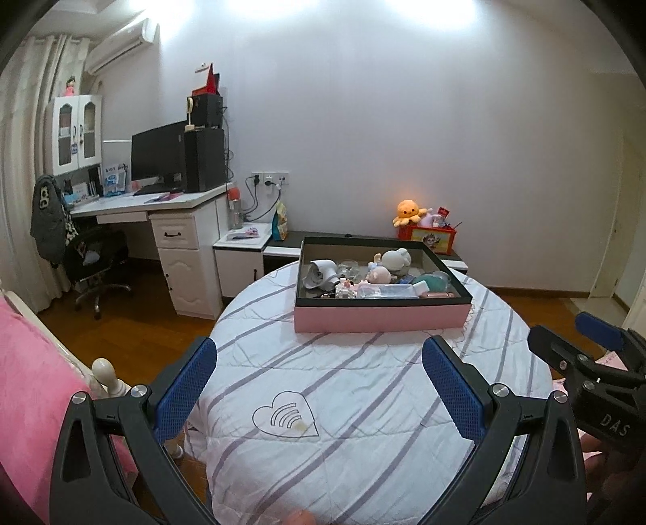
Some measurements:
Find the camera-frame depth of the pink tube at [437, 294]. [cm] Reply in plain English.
The depth of the pink tube at [437, 294] is 36.3 cm.
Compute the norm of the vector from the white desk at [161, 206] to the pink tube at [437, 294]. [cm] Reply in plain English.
The white desk at [161, 206] and the pink tube at [437, 294] are 126.9 cm apart.
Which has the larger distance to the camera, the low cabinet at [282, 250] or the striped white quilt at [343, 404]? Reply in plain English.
When the low cabinet at [282, 250] and the striped white quilt at [343, 404] are compared by camera distance, the farther is the low cabinet.
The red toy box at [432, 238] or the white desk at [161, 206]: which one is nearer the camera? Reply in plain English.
Of the red toy box at [432, 238] and the white desk at [161, 206], the camera is closer to the white desk.
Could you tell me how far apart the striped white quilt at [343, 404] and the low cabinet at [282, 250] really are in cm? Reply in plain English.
The striped white quilt at [343, 404] and the low cabinet at [282, 250] are 116.0 cm apart.
